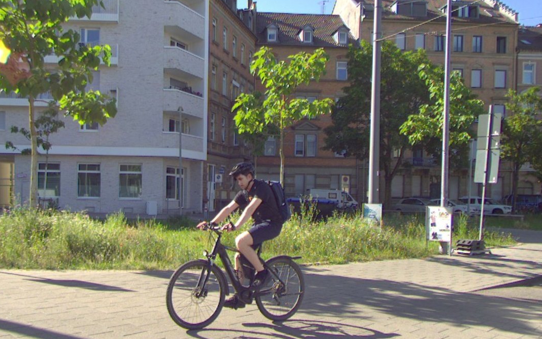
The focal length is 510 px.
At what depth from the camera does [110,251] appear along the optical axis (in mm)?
9705

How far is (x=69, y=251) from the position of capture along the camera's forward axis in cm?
929

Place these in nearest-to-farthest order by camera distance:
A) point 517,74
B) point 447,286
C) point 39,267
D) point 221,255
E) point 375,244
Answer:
point 221,255, point 39,267, point 447,286, point 375,244, point 517,74

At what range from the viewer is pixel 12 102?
102 feet

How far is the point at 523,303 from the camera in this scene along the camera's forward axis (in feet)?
25.7

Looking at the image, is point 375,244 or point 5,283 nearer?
point 5,283

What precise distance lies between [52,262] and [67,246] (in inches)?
40.0

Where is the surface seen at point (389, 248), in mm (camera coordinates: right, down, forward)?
(2863, 1894, 13153)

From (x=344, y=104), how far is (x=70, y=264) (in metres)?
30.9

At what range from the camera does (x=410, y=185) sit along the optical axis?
53.4 metres

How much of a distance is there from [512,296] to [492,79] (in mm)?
51472

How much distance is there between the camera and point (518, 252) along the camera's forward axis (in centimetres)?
1550

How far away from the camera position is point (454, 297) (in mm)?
7970

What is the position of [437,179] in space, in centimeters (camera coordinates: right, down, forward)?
(1671, 113, 5606)

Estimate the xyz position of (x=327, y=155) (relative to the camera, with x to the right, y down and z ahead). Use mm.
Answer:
(5310, -1284, 51576)

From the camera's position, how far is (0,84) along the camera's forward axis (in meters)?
9.00

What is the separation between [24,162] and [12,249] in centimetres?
2582

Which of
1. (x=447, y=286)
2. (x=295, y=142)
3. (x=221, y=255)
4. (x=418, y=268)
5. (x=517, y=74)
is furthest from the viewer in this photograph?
(x=517, y=74)

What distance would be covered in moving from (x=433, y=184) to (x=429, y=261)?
43.5 meters

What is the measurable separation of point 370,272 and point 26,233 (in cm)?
693

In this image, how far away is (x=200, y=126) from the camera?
3713cm

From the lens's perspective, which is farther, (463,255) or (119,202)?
(119,202)

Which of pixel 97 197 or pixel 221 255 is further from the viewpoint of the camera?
pixel 97 197
